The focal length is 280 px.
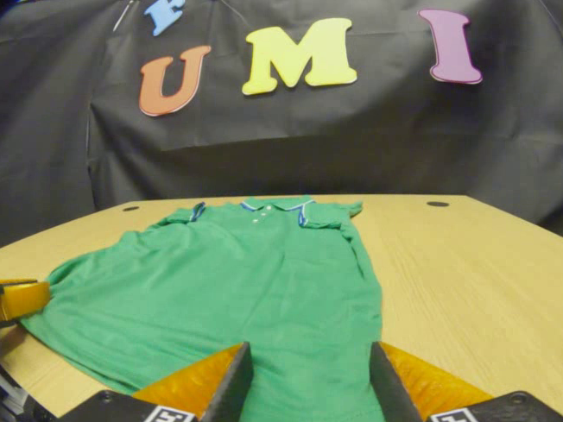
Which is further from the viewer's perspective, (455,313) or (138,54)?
(138,54)

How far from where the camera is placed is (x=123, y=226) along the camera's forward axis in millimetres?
550

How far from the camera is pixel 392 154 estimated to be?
2.293 ft

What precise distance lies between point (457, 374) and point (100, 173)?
1190mm

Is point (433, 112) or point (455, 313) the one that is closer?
point (455, 313)

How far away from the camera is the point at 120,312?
0.210m

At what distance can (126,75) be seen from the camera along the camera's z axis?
862 mm

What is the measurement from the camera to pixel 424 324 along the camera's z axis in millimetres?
175

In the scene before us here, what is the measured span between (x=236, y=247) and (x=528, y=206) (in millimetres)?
793

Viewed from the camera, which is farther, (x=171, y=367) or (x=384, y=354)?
(x=171, y=367)

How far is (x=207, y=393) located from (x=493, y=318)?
0.219 meters

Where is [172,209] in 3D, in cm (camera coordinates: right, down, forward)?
(-29.3, -0.9, 70.0)

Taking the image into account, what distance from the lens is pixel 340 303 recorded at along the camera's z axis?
213mm

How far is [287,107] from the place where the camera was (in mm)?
754

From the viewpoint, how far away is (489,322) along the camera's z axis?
15.7 centimetres

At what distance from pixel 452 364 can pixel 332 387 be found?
0.083 metres

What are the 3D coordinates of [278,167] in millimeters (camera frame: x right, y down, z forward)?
(-11, -144, 804)

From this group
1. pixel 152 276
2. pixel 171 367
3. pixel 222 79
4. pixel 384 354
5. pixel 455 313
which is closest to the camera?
pixel 384 354

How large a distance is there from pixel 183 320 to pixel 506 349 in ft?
0.835

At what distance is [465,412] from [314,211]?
488 mm

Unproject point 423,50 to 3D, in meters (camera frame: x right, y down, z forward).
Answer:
(0.375, -0.531, 0.577)

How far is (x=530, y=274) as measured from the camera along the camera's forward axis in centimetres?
20.8

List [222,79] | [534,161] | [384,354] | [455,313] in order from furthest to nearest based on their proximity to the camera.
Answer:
[222,79], [534,161], [455,313], [384,354]
